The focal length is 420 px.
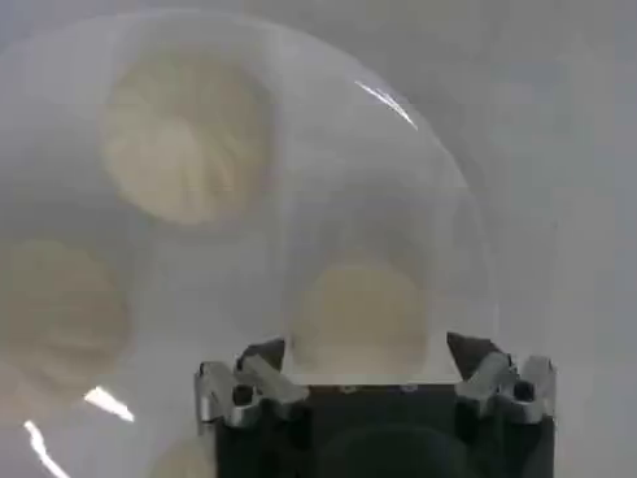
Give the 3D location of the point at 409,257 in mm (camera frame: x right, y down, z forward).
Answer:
(53, 11, 241)

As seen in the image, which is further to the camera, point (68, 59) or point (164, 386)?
point (164, 386)

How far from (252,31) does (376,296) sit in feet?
0.500

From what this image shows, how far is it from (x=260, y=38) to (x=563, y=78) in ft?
0.673

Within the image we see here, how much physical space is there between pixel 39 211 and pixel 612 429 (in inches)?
14.57

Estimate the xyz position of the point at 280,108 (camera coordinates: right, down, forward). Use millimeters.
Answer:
(-19, -69, 227)

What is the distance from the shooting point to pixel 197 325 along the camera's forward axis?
22.5 centimetres

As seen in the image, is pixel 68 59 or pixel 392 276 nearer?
pixel 68 59

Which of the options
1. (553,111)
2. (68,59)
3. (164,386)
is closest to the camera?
(68,59)

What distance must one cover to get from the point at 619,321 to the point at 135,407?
308 mm

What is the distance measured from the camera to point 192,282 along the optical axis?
0.739 ft

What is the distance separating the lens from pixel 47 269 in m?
0.212

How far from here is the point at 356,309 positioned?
0.236 m

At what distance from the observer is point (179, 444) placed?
0.723 ft

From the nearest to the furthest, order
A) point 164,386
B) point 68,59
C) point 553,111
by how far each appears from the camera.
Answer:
1. point 68,59
2. point 164,386
3. point 553,111

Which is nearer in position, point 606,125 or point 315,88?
point 315,88

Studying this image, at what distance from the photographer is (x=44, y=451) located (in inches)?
8.20

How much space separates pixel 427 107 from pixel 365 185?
6.8cm

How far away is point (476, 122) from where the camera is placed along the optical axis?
26.3 centimetres

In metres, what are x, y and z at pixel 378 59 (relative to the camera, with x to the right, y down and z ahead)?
(0.036, -0.108, 0.253)

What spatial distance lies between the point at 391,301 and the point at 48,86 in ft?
0.655

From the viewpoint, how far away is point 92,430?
8.38 inches

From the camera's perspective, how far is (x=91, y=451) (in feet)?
0.696
